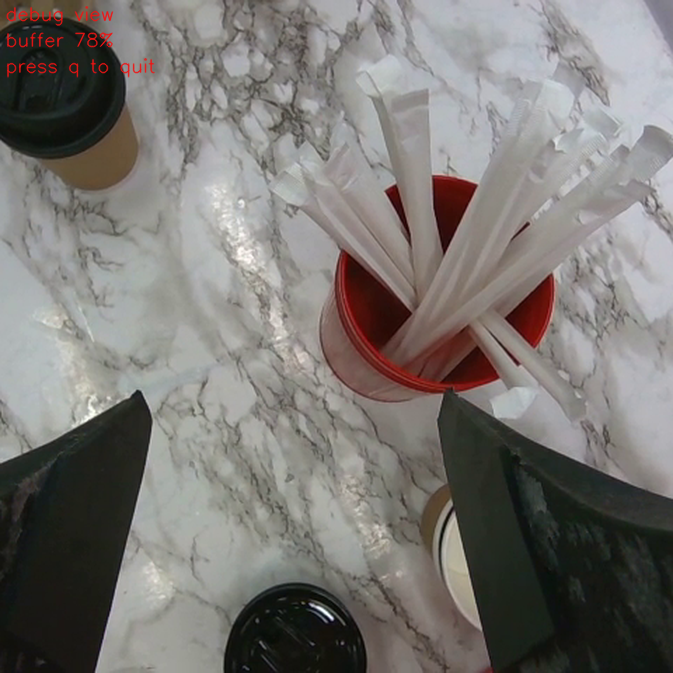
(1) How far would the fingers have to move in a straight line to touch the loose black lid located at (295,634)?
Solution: Around 26.2 cm, I'd say.
